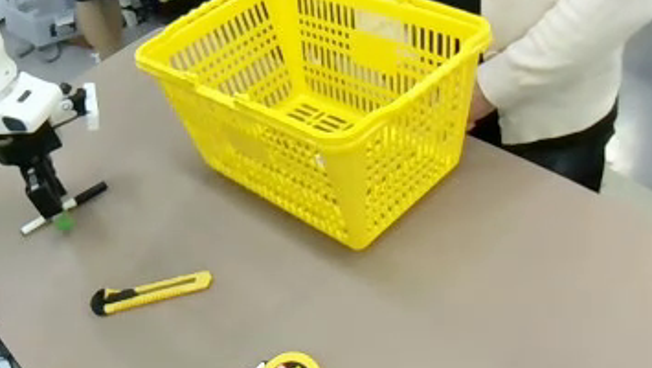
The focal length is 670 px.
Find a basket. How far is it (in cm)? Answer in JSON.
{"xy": [320, 92], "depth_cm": 91.0}
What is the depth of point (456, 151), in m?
0.735
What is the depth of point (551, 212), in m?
0.692
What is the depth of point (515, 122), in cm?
82.7
